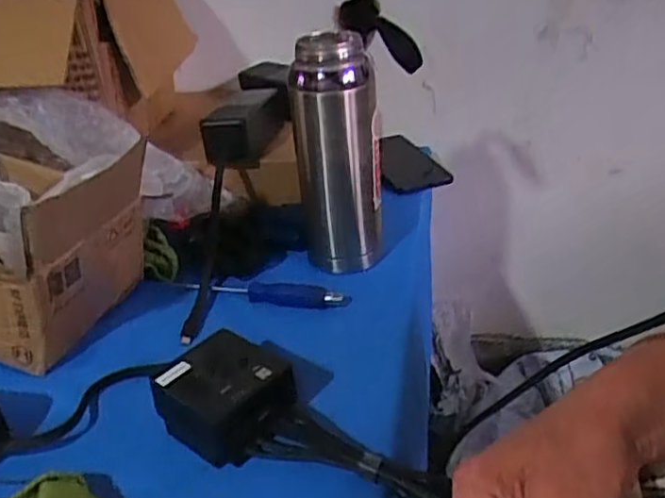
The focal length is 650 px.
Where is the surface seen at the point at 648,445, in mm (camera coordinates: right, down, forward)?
(163, 102, 337)

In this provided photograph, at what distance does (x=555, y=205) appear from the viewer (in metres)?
0.91

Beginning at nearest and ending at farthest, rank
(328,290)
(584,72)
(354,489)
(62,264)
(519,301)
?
1. (354,489)
2. (62,264)
3. (328,290)
4. (584,72)
5. (519,301)

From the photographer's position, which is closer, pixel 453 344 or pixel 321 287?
pixel 321 287

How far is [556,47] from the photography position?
84.4cm

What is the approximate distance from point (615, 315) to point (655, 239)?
131 mm

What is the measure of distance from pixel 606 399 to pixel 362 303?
367mm

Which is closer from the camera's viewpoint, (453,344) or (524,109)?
(524,109)

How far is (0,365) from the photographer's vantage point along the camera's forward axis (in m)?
0.56

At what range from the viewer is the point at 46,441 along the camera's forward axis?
0.47 metres

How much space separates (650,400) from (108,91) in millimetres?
570

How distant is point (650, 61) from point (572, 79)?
3.87 inches

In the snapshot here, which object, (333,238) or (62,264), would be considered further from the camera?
(333,238)

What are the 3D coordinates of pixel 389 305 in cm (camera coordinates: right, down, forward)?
(6.3, 6.3, 72.9)

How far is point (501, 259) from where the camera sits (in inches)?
36.94

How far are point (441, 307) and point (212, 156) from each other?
0.40 m

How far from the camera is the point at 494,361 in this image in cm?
104.9

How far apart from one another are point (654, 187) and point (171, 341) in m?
0.71

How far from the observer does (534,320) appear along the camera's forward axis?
0.98 m

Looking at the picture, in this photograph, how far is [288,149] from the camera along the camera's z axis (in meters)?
0.71

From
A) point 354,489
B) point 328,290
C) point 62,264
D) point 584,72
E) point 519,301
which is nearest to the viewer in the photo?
point 354,489

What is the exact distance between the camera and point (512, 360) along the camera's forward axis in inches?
41.17

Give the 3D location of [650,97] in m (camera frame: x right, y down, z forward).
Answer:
(0.418, -0.199, 0.858)
